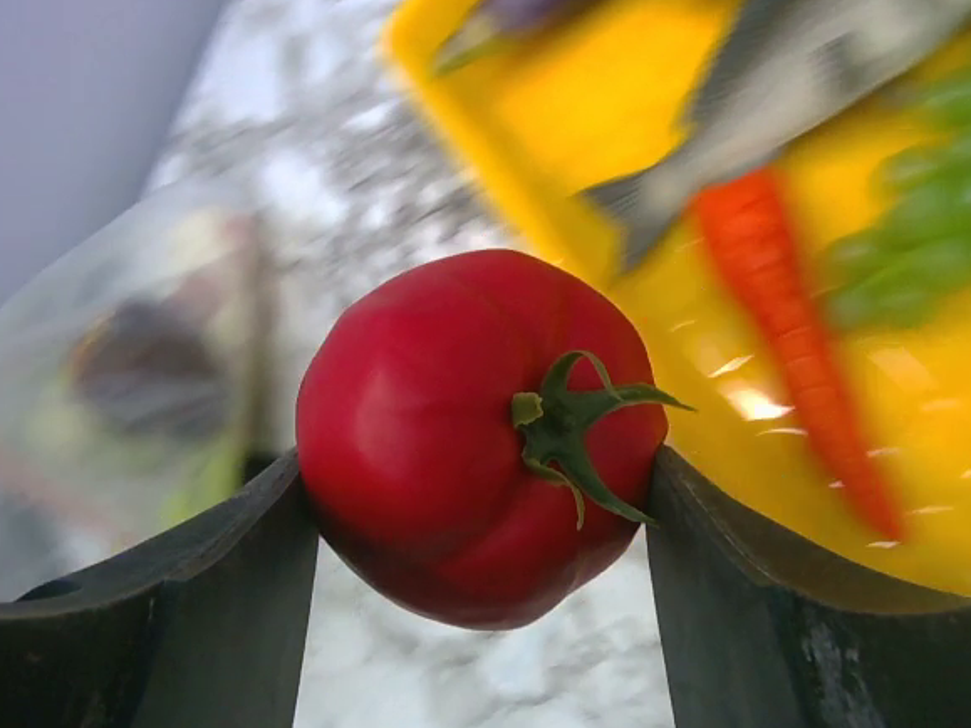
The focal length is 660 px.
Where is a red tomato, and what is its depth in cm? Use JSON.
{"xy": [430, 500], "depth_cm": 10.4}
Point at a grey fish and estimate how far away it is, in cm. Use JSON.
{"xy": [820, 36], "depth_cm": 24.2}
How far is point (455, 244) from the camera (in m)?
0.368
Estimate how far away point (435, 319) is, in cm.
11.0
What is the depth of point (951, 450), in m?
0.224
